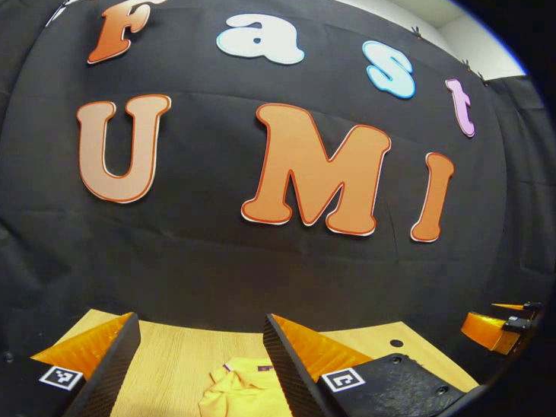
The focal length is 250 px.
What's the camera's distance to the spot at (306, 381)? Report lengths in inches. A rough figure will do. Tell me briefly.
3 in.
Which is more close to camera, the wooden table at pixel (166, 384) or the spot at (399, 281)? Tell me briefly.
Pretty sure it's the wooden table at pixel (166, 384).
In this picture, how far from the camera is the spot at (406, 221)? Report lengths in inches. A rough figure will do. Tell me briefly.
Its depth is about 26 in.
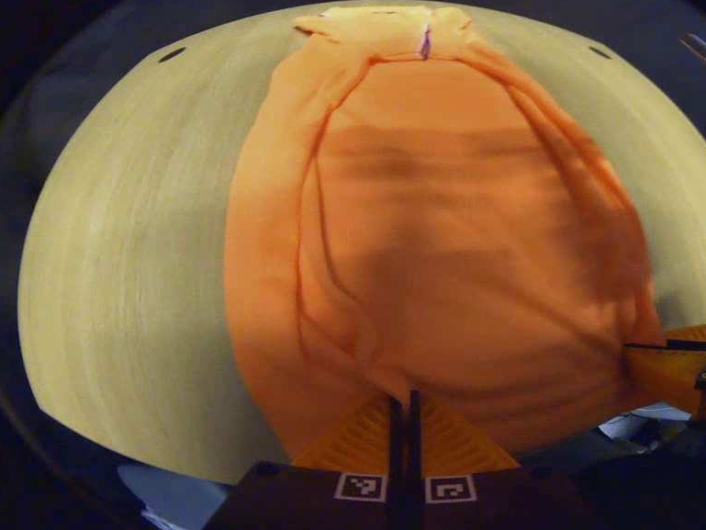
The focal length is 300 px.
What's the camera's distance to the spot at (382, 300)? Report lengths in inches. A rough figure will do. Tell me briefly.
6 in.
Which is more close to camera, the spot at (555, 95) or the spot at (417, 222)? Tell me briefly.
Pretty sure it's the spot at (417, 222).
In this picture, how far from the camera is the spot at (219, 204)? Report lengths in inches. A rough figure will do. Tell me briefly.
Its depth is about 7 in.
